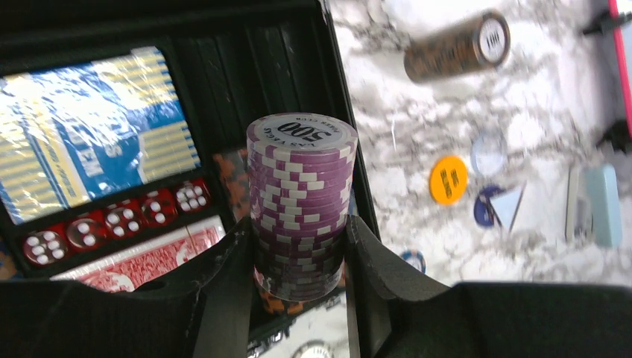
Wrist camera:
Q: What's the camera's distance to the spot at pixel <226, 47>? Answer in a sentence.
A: I'd estimate 19.9 cm.
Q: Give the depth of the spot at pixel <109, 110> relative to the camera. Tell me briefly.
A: Roughly 16.3 cm from the viewpoint.
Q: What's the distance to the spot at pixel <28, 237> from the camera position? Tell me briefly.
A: 15.7 cm, roughly.
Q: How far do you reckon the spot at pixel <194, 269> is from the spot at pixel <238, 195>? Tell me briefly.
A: Looks like 10.4 cm.
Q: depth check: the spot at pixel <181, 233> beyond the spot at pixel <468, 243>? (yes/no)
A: no
